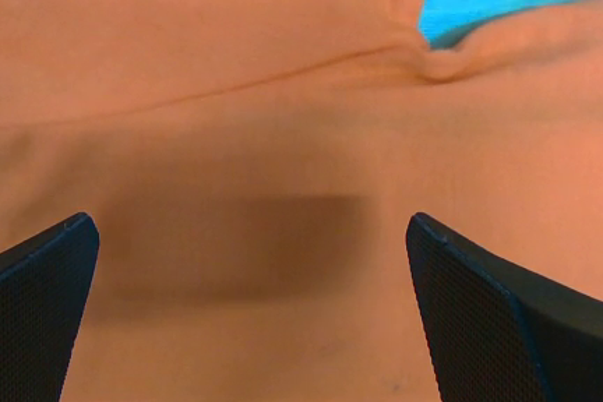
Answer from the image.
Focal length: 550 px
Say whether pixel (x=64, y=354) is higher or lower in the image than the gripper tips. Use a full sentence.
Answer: In the image, pixel (x=64, y=354) appears lower than the gripper tips.
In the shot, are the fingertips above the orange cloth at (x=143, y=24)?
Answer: No.
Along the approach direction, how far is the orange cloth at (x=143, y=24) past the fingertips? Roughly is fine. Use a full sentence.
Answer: Only counting the approach direction, the orange cloth at (x=143, y=24) is forward of the fingertip plane by 0.04 metres.
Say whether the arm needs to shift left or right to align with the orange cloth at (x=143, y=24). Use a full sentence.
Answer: To grasp the orange cloth at (x=143, y=24), the jaws have to slide left.
